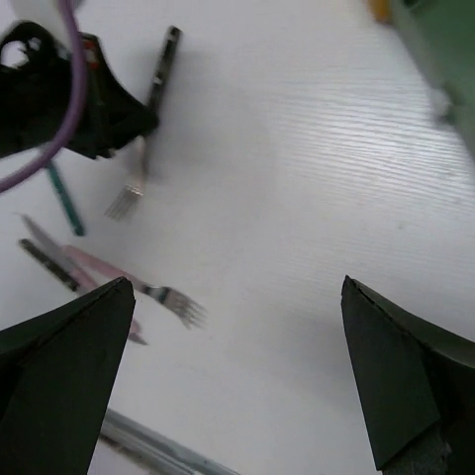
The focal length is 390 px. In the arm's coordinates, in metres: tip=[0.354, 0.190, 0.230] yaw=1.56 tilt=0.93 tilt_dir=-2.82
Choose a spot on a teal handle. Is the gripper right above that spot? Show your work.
Teal handle: at (60, 188)
Spot straight below the gripper: (344, 256)
Offset right in the image ~ -0.349 m
Offset up in the image ~ 0.074 m
Image right, in the arm's axes = (cos(yaw), sin(yaw)) = (cos(1.56), sin(1.56)) = (0.011, 1.000)
Image up, in the arm's axes = (-sin(yaw), cos(yaw)) = (-1.000, 0.011)
Move = offset right * image right + offset up * image up = -0.349 * (0.011, 1.000) + 0.074 * (-1.000, 0.011) = (-0.078, -0.348) m
Goal = tip + move = (0.354, 0.190) + (-0.078, -0.348) = (0.276, -0.158) m
Distance to move = sqrt((-0.078)**2 + (-0.348)**2) = 0.357 m
Lined up (within 0.02 m)? 0.357 >= 0.02, so no
